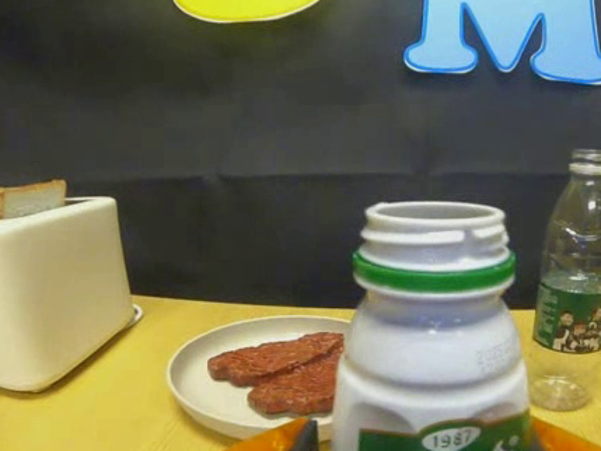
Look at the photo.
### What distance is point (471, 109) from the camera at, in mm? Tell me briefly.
Looks like 556mm.

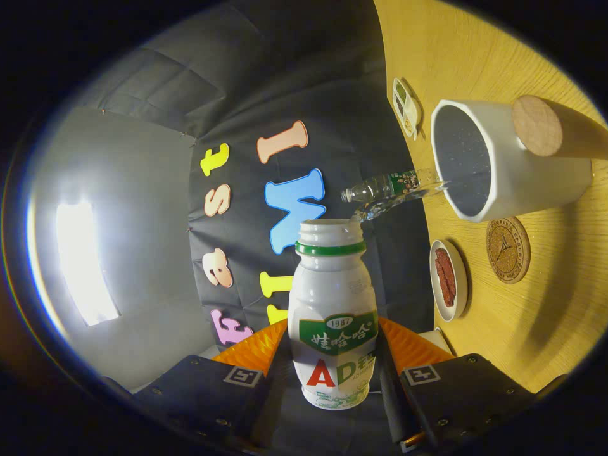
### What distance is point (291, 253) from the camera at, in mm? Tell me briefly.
Looks like 797mm.

